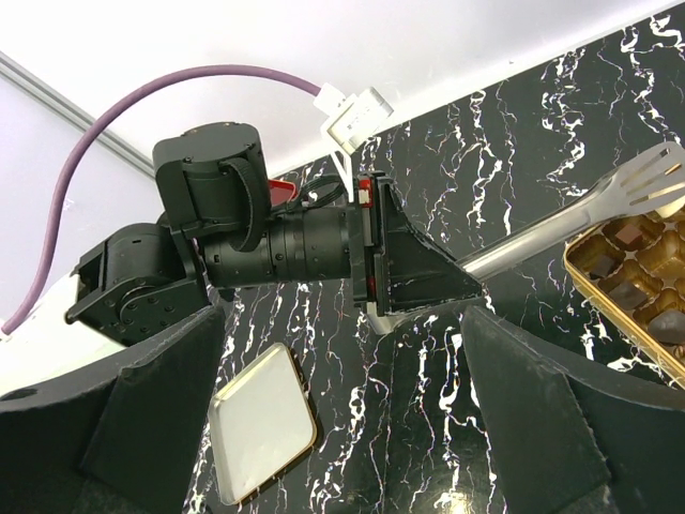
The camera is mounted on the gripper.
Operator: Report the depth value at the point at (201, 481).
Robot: ~25.9 inches
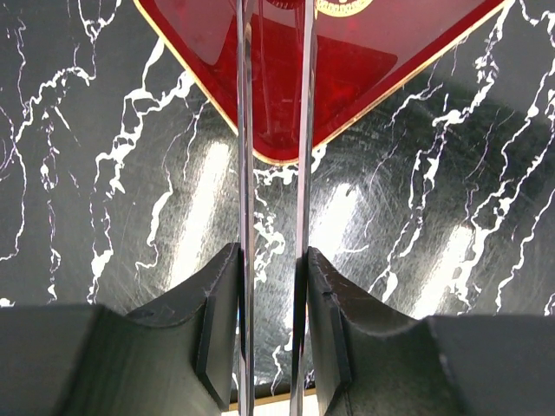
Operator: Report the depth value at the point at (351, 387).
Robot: ~2.5 inches
